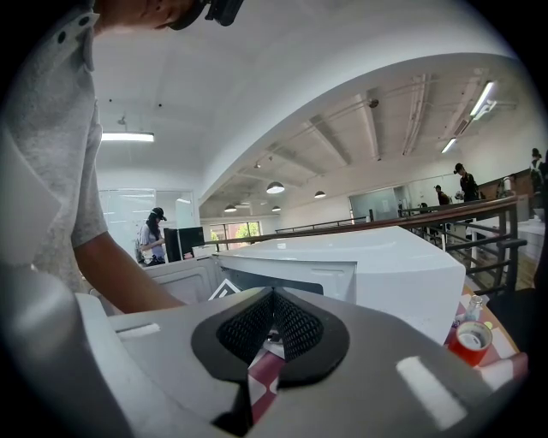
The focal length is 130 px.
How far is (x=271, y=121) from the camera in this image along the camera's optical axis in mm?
1280

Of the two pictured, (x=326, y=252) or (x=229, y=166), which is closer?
(x=326, y=252)

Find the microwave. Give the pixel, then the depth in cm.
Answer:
(360, 269), 9.9 cm

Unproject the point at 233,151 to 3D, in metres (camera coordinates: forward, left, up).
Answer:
(1.862, 0.653, 1.062)

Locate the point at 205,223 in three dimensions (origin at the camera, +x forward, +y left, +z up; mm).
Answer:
(4812, 2782, -194)

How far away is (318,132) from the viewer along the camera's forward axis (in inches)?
122.15

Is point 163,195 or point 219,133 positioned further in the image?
point 163,195

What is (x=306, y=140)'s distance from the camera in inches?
143.72

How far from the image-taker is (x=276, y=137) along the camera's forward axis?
1.42m

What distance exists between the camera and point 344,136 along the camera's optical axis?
3.49m

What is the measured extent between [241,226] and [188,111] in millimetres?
4486

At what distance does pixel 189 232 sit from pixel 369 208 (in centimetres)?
615.9

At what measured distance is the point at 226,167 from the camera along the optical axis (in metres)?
2.03

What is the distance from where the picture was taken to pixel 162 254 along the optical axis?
1.49 meters

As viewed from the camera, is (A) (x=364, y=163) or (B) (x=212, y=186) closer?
(B) (x=212, y=186)

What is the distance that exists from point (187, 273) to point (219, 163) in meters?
2.43

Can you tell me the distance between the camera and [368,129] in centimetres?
285.2

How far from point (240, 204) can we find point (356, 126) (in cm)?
520.5
